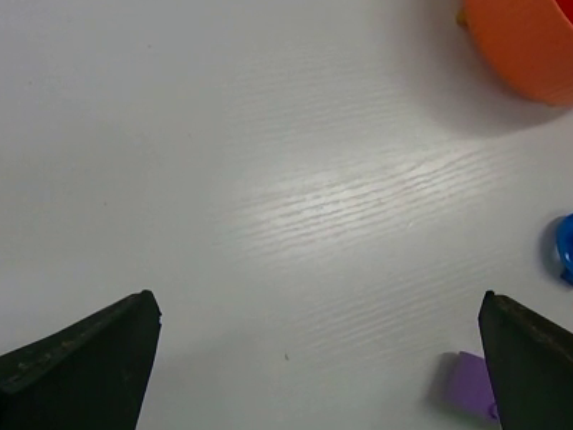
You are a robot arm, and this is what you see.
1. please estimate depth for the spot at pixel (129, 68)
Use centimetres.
32.9
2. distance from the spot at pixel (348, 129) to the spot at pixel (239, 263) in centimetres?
10.7
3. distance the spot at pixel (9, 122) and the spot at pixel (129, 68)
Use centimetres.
6.9
